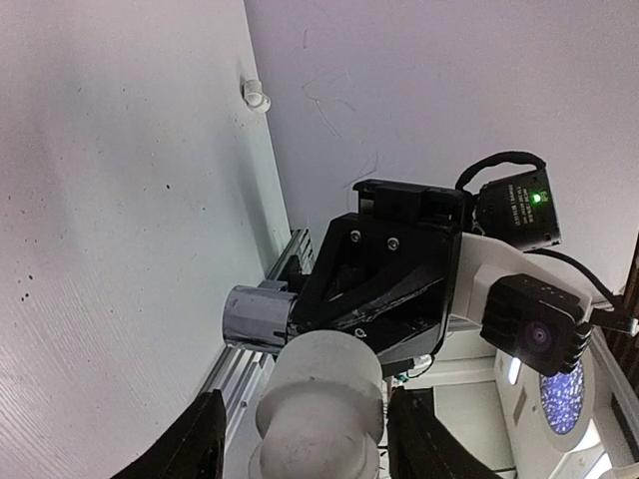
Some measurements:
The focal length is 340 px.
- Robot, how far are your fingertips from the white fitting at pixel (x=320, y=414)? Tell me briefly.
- Measured at the fingertips, my distance to the white fitting at pixel (x=320, y=414) is 2 cm.
